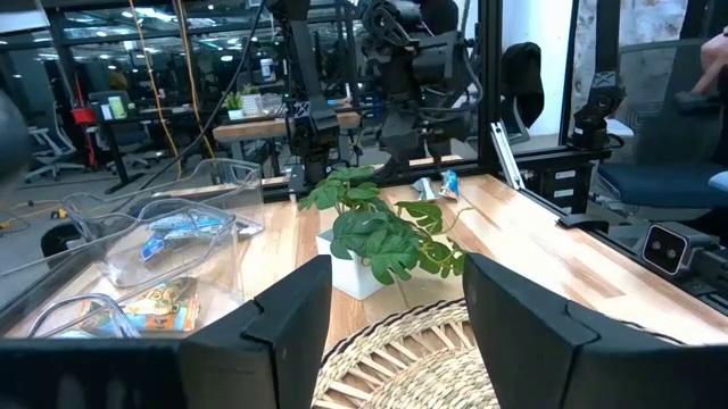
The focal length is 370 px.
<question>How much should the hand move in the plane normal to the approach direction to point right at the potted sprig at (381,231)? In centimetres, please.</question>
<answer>right 0.3 cm / down 8.0 cm</answer>
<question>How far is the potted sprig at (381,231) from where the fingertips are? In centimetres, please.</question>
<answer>22.9 cm</answer>
